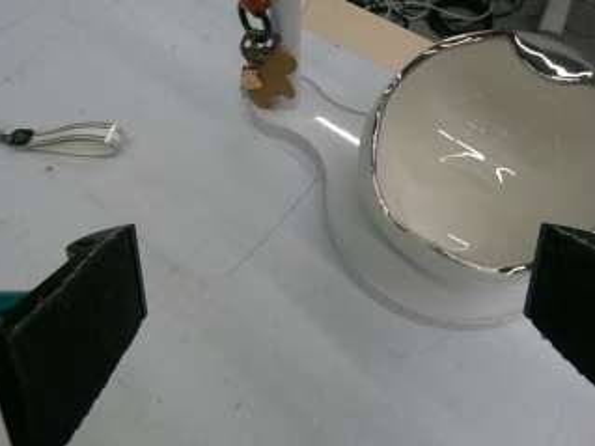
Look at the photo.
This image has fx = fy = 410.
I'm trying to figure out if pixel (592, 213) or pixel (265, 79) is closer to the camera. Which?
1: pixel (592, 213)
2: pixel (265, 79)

1

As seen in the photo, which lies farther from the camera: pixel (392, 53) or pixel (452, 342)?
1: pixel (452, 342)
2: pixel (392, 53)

2

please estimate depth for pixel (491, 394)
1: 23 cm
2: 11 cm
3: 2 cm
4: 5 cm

1

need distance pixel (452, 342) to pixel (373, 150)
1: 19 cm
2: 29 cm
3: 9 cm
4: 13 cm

4

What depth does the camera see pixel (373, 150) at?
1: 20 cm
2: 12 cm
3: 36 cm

1

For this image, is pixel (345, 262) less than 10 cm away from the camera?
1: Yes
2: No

2

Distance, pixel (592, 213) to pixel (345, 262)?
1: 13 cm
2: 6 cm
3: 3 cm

1

